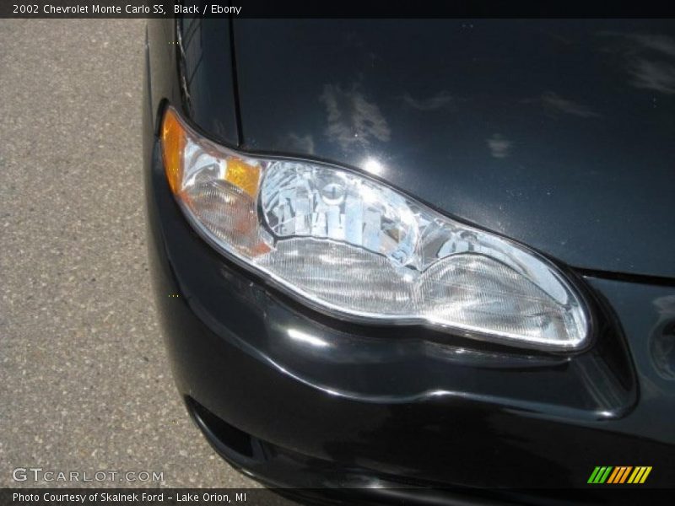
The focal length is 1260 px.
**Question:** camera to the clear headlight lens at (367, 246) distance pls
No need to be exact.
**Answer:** 5 feet.

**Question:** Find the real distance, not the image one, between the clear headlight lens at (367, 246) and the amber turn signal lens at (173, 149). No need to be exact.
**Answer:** 1 foot.

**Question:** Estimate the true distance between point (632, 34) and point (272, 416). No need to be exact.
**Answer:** 2 feet.

